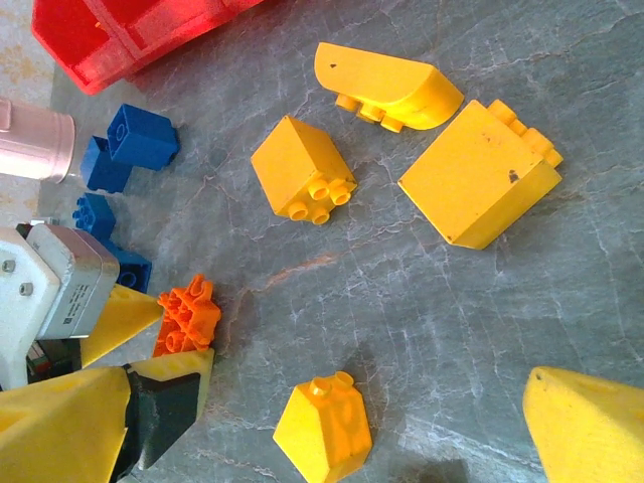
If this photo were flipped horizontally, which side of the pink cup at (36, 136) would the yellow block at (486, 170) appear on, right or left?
Left.

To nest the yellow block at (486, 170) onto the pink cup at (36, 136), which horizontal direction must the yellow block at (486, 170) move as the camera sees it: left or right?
Left.

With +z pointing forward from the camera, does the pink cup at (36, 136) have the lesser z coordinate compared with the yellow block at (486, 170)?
No.

